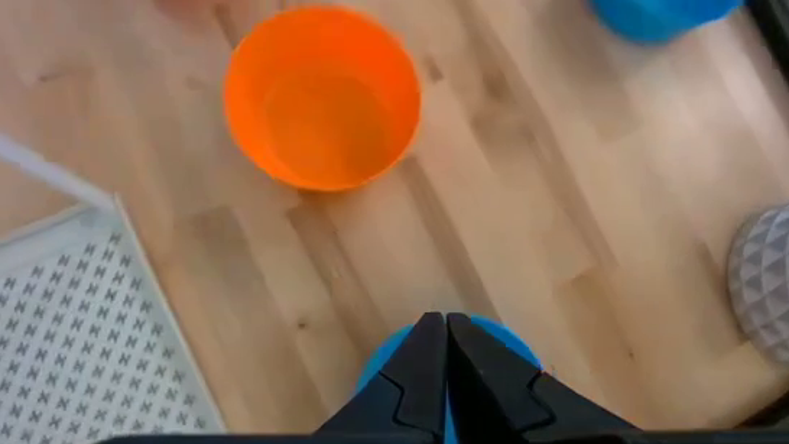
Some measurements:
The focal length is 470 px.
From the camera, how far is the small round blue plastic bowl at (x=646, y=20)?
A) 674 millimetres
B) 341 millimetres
B
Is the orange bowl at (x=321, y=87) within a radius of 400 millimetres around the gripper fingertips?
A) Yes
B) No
A
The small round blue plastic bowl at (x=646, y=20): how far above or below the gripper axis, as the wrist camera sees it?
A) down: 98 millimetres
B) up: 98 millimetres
B
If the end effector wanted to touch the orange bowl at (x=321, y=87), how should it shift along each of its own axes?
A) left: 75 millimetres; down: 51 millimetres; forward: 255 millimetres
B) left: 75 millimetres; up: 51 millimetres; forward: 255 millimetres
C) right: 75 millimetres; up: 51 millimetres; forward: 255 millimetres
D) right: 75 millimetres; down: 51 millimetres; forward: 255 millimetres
B
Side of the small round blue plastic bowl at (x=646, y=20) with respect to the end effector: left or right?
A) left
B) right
B
